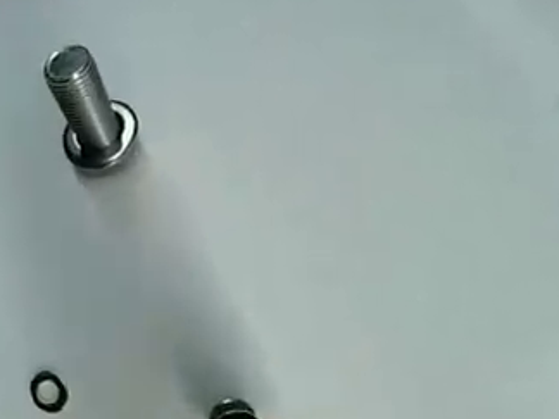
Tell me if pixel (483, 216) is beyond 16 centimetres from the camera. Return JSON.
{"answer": true}
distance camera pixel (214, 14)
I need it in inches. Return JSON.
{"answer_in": 8.6}
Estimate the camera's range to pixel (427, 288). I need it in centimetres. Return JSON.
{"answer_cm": 17.7}
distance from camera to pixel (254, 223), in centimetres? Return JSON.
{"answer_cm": 17.1}
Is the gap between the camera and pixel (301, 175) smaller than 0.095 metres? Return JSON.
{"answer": false}
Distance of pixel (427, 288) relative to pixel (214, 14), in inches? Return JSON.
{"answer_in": 8.3}
